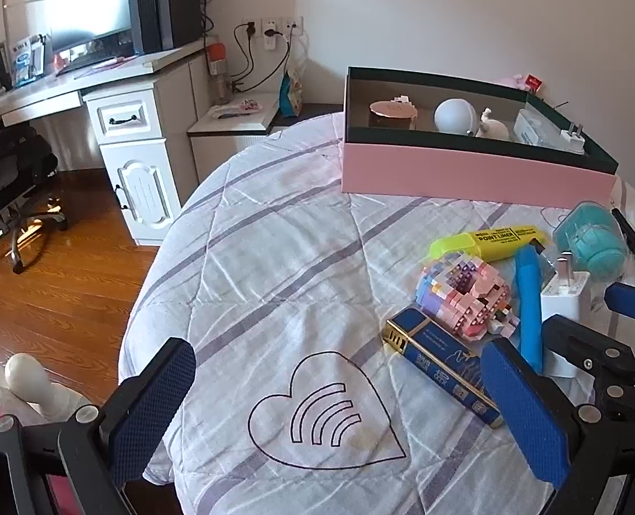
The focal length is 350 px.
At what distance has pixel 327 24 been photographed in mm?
1144

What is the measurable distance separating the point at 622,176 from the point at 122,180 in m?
2.517

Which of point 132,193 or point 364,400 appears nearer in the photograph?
point 364,400

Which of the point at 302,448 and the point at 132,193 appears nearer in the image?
the point at 302,448

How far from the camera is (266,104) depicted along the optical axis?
3.968 ft

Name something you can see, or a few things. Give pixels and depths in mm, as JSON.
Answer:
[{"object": "pink tray", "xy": [472, 170], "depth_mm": 261}, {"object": "quilted table cover", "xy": [288, 265], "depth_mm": 217}, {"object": "blue tube", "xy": [528, 307], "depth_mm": 167}, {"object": "blue-and-gold box", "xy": [442, 368], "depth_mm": 150}, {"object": "pink block model", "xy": [464, 296], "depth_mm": 173}, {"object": "white charger", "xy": [565, 304], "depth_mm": 147}]

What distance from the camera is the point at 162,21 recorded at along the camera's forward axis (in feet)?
2.889

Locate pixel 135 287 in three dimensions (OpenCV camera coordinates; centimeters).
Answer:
(-67.1, 11.7, 114.6)

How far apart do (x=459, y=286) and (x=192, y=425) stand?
0.157 m

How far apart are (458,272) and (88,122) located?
2.054m

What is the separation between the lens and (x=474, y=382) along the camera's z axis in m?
0.141

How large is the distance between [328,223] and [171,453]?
0.183 meters

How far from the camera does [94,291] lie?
3.683 feet

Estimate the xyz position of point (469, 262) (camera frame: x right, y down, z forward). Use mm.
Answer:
(90, 4, 191)

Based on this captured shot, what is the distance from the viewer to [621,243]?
0.183 m

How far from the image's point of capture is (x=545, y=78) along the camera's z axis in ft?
3.774

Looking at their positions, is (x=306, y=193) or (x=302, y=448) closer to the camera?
(x=302, y=448)

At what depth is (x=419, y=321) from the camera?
17.0cm
